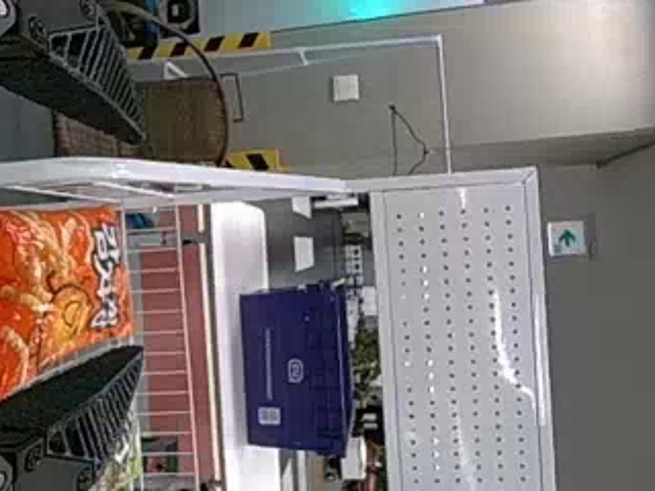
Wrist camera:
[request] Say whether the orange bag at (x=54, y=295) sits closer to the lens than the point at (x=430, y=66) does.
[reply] Yep
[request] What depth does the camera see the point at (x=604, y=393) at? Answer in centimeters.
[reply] About 279.8 centimeters
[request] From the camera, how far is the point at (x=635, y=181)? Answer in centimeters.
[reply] About 240.3 centimeters
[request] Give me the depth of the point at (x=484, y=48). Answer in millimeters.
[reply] About 2092 millimeters
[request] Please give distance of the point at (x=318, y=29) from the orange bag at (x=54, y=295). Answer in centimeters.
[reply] About 221.4 centimeters
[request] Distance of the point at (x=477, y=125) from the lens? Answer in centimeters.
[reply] About 210.8 centimeters
